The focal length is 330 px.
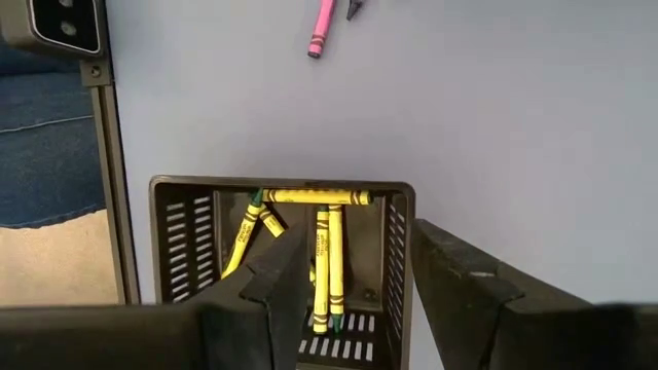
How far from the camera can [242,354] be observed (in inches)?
1.85

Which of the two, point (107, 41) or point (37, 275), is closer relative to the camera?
point (107, 41)

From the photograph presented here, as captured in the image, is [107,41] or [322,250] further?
[107,41]

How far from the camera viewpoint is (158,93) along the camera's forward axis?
0.250 meters

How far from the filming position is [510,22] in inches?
7.89

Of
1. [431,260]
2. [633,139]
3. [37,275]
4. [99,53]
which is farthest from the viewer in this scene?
[37,275]

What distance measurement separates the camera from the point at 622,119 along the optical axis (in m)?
0.195

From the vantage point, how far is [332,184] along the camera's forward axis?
177mm

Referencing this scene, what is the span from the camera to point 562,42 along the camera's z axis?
7.73 inches

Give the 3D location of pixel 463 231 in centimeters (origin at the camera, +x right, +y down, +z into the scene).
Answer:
(8.9, 3.2, 21.9)

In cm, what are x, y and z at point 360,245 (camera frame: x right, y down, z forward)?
(2.3, 4.2, 23.1)

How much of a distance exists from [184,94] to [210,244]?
112 mm

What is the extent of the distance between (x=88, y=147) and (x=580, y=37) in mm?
535

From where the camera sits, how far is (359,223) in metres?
0.230

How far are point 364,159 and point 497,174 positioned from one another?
0.085 metres

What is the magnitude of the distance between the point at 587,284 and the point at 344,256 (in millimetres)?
154

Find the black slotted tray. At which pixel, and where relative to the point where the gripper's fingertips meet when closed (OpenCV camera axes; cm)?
(169,242), offset (-11.1, 1.9, 10.2)

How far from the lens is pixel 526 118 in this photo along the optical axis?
0.671 ft
